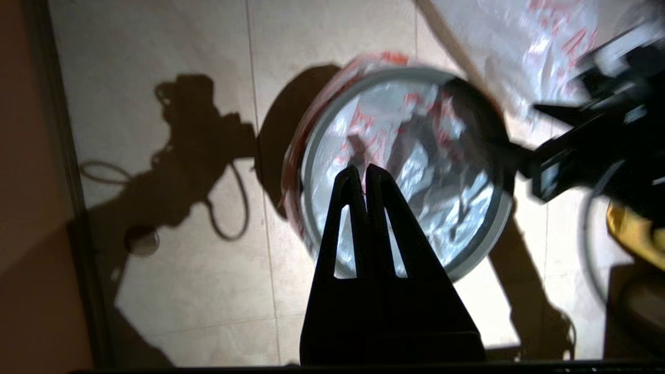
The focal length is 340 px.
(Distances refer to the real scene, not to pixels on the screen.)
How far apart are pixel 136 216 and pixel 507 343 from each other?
830 millimetres

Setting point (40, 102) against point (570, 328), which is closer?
point (40, 102)

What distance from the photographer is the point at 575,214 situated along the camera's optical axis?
751mm

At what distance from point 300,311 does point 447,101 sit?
497 mm

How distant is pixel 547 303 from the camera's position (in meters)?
0.773

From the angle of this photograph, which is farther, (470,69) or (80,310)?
(470,69)

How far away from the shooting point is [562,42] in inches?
22.90

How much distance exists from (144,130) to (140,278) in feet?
0.886

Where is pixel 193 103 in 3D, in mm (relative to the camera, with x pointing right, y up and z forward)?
(-239, 156, 585)

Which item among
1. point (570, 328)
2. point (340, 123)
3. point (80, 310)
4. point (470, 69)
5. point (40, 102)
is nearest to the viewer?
point (340, 123)

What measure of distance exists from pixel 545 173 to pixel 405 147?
158 mm

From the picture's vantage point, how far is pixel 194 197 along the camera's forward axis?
611mm

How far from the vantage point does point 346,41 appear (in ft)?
2.006

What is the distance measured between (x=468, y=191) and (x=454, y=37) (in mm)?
335

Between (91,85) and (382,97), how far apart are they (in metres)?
0.491

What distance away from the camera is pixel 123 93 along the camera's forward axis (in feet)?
1.852

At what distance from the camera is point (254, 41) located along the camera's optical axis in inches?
23.09

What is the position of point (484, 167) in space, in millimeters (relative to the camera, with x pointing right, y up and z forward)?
(183, 30, 398)

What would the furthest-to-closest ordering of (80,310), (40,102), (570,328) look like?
(570,328)
(80,310)
(40,102)

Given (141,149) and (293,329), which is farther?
(293,329)

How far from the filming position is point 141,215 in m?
0.601

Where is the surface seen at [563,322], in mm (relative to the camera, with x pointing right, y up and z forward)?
(551, -307, 787)

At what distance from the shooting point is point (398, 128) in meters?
0.411
